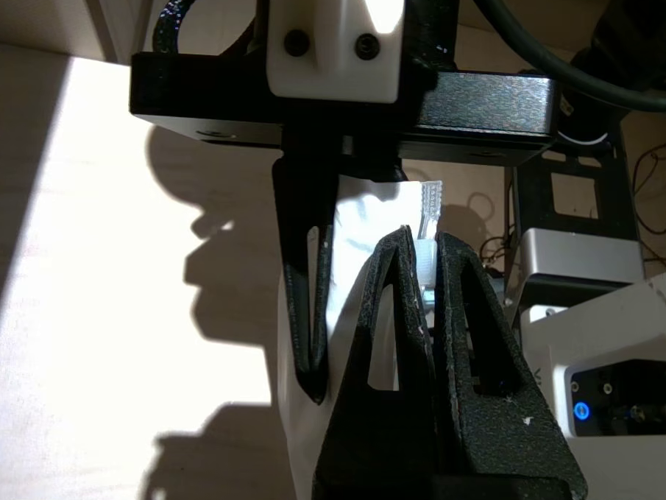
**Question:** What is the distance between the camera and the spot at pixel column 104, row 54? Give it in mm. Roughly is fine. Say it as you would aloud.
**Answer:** three hundred thirteen millimetres

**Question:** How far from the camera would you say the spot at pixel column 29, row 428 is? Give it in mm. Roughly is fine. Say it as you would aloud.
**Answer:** two hundred thirty-six millimetres

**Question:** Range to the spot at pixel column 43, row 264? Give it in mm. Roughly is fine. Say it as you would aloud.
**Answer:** two hundred sixty-five millimetres

